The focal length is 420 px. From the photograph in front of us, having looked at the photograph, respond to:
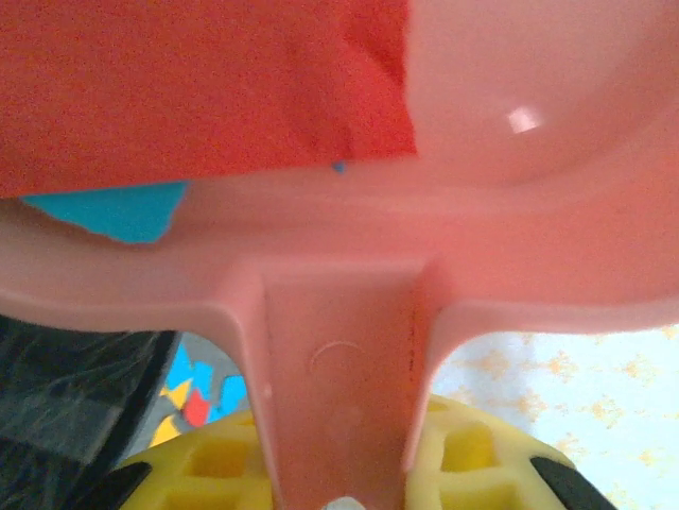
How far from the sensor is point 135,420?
103 millimetres

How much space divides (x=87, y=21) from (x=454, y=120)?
5.9cm

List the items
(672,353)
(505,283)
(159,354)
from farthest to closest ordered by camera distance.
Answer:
(672,353)
(159,354)
(505,283)

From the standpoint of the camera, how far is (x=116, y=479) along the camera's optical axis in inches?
2.37

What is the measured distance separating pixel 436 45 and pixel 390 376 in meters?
0.054

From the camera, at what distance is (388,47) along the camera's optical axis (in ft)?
0.218

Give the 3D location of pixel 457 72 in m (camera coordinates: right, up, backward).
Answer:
(0.021, 0.031, -0.070)

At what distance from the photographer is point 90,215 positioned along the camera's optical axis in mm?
63

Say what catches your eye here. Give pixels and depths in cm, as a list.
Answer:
- pink dustpan [509,243]: 6.4 cm

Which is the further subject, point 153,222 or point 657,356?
point 657,356

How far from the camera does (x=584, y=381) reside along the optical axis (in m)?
0.736

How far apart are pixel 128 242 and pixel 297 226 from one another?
0.026m

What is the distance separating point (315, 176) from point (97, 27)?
3.9 cm

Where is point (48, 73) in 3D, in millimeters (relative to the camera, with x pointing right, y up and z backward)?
(-42, 26, -60)

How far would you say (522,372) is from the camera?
77.8 centimetres

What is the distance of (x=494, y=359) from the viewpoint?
80.5 centimetres

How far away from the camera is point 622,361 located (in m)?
0.724

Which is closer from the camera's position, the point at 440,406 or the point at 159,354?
the point at 440,406
